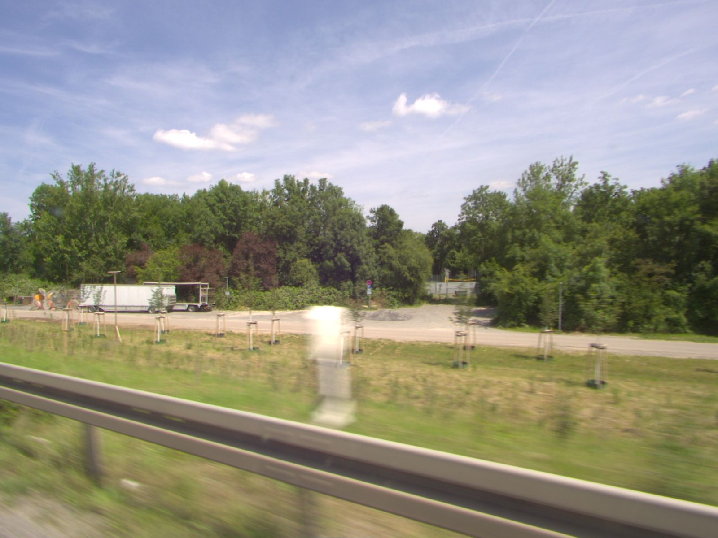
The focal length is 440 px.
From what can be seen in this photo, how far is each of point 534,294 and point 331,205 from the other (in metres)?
34.9

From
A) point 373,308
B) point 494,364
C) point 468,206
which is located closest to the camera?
point 494,364

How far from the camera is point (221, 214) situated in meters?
64.9

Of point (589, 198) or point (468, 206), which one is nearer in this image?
point (589, 198)

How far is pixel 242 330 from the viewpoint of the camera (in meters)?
37.9

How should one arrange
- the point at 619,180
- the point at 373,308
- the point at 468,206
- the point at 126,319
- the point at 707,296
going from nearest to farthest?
1. the point at 707,296
2. the point at 126,319
3. the point at 619,180
4. the point at 373,308
5. the point at 468,206

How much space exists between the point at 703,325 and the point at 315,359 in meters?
32.5

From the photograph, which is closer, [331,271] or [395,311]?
[395,311]

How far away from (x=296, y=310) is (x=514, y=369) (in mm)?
35322

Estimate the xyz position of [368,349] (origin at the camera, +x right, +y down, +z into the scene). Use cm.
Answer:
(64, 542, 3070)

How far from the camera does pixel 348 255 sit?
193 feet

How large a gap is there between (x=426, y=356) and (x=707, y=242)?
2628cm

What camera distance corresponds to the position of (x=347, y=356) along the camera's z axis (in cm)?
2530

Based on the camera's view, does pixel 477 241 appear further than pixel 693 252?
Yes

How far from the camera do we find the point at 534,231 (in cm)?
4581

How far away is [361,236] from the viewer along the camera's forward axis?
196 feet

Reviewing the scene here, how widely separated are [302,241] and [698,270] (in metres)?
46.7

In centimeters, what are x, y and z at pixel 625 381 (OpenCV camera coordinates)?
(1234, 504, 2120)

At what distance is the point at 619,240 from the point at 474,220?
26.1 meters

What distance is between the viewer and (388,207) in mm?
66683

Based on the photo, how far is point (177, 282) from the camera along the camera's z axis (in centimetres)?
5351

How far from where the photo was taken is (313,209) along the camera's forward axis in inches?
2658

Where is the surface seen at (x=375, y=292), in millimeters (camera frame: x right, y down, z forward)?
(2137, 2992, 59293)
